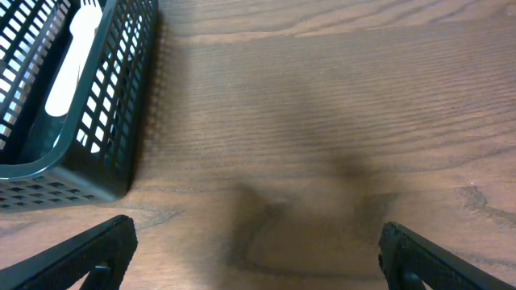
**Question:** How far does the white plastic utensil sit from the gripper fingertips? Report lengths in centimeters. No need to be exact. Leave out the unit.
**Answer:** 35

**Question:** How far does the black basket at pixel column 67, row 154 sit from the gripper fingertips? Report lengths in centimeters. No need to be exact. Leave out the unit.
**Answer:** 11

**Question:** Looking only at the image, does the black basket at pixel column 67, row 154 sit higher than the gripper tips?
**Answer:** yes

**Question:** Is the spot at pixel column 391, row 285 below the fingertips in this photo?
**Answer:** yes

